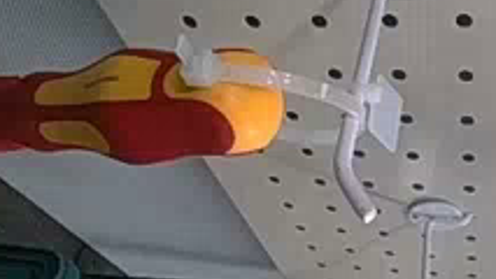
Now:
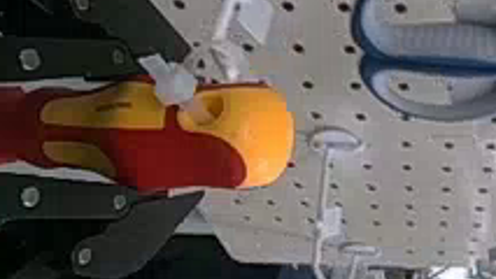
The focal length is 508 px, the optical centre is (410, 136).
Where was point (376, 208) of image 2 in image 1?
[473, 277]
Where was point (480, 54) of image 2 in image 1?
out of view
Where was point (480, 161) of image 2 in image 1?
out of view
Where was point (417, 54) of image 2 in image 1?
out of view
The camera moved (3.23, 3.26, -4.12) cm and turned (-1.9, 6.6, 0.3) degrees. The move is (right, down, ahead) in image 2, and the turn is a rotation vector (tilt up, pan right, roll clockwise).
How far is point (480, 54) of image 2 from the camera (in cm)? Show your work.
In image 1: out of view, so can't triangulate
Estimated depth ≈ 15.5 cm
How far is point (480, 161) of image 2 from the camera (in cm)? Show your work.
In image 1: out of view, so can't triangulate
Estimated depth ≈ 36.0 cm
